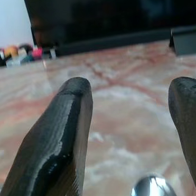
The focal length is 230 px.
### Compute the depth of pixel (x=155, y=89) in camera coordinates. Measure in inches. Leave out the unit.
18.0

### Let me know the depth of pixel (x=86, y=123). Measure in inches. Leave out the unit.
3.1

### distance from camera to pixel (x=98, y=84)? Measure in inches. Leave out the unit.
21.2

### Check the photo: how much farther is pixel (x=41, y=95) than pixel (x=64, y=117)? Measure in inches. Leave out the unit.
18.5

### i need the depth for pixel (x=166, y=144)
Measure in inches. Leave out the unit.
11.8

